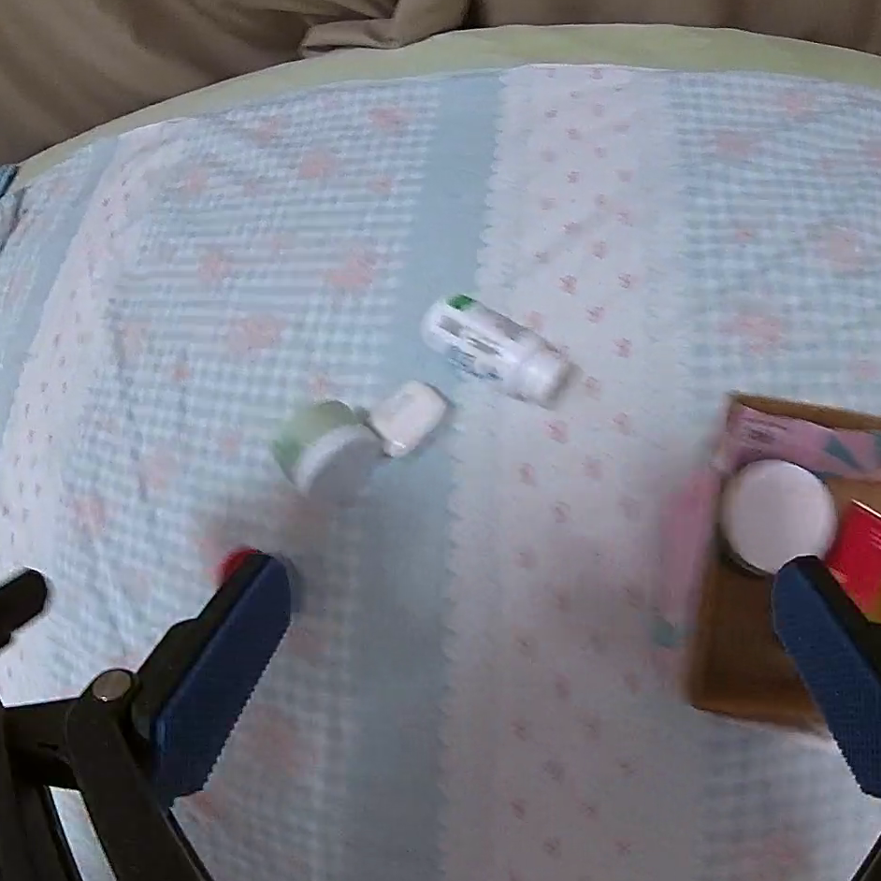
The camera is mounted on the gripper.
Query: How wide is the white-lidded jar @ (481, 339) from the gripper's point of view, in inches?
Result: 1.8
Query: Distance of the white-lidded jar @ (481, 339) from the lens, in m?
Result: 0.398
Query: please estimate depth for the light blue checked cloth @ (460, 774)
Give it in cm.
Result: 31.6
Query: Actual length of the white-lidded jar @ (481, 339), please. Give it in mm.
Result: 110
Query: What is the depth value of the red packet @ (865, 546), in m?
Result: 0.306
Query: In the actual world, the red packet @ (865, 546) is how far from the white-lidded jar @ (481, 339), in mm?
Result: 291
